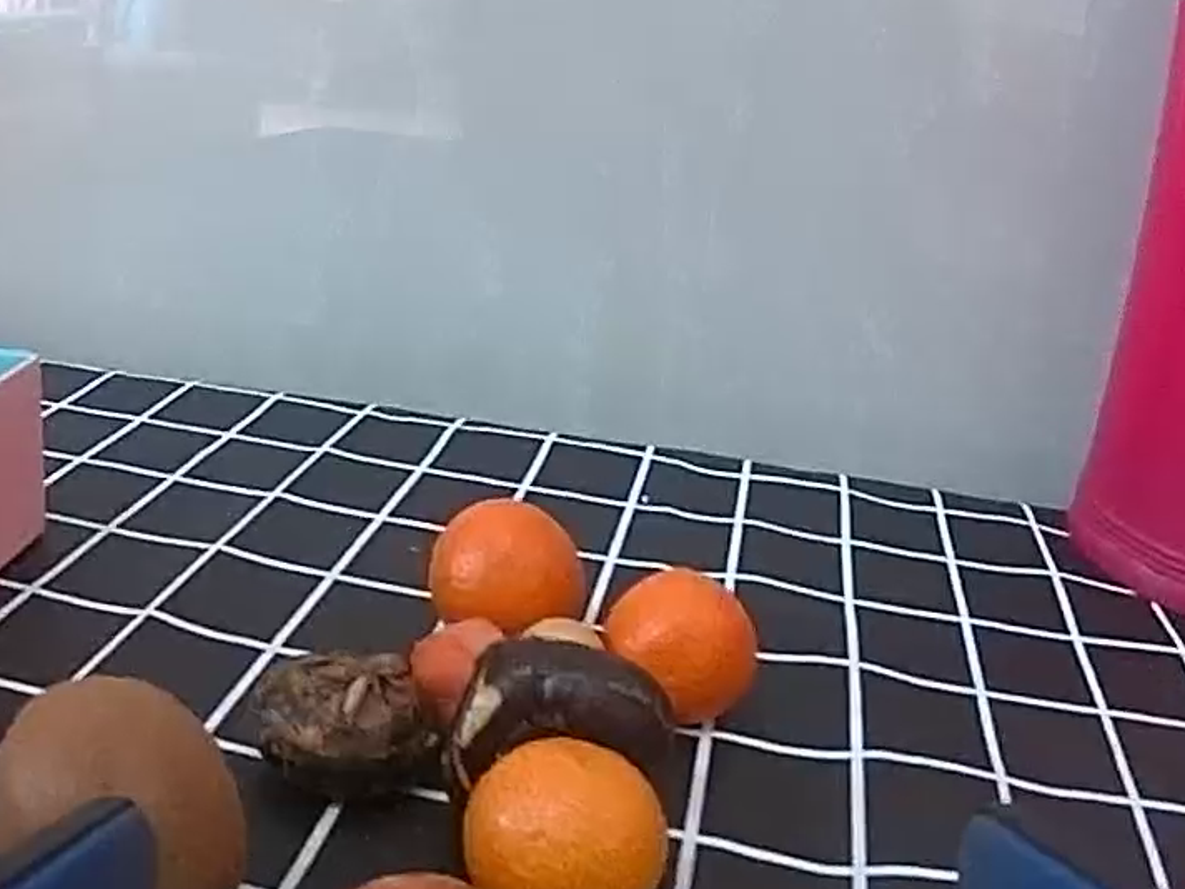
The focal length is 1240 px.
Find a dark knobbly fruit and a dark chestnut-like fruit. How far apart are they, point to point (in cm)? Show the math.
Dark knobbly fruit: pixel (345, 728), depth ≈ 26.4 cm
Dark chestnut-like fruit: pixel (570, 703), depth ≈ 25.1 cm
Gap across the image ≈ 4.9 cm
Depth gap = 26.4 - 25.1 = 1.3 cm
Total distance = √(gap across the image² + depth gap²) = √(4.9² + 1.3²) = 5.1 cm
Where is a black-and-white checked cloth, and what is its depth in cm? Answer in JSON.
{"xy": [1094, 720], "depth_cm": 33.6}
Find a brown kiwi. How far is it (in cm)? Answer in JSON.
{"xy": [127, 741], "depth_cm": 20.8}
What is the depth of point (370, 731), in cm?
26.7
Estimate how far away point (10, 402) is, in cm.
33.3
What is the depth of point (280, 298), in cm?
55.0
